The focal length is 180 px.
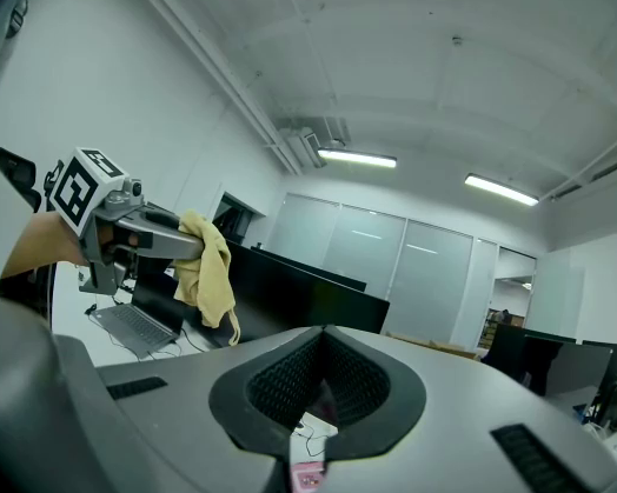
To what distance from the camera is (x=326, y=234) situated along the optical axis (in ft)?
10.05

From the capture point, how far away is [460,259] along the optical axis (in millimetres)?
2199

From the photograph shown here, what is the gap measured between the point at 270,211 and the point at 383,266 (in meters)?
2.38

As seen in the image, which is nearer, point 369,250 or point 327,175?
point 369,250

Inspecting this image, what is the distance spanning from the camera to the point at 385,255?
264.9cm

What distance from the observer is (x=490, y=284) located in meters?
1.95

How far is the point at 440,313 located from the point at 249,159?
12.797 feet

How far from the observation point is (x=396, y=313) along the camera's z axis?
8.041ft

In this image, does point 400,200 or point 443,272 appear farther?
point 400,200

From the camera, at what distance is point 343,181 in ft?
10.21

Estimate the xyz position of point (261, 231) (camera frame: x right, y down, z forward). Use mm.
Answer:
(-931, -300, 3532)

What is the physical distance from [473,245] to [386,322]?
74.57 inches

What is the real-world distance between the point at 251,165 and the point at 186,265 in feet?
9.99

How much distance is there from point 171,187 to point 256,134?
5.241 ft

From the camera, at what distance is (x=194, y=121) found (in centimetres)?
172.4

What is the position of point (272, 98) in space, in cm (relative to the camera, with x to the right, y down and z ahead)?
(-66.0, -243.7, 242.0)

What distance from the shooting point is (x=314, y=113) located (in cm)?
241.6

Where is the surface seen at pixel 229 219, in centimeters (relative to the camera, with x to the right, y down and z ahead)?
(-149.2, -49.3, 322.1)

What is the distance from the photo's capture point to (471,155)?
199.1cm

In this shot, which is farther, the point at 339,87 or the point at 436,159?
the point at 436,159

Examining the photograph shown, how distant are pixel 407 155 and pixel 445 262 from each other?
6.637 feet
